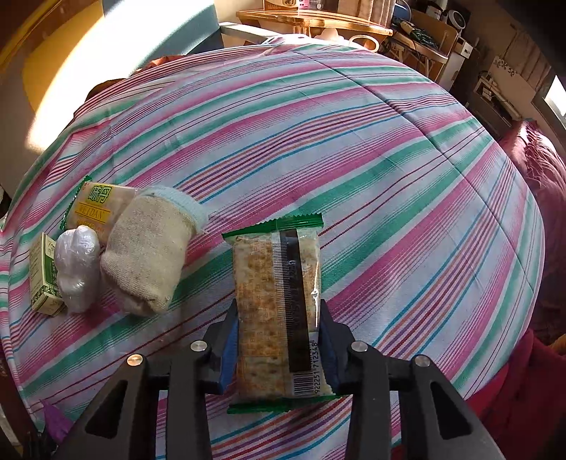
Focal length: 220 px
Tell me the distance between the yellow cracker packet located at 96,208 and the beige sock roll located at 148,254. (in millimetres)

99

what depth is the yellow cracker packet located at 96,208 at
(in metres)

0.133

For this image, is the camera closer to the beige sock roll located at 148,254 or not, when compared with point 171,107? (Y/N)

Y

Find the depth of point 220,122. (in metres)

0.191

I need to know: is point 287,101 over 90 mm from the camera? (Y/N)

Y

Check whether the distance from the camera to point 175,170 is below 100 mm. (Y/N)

N

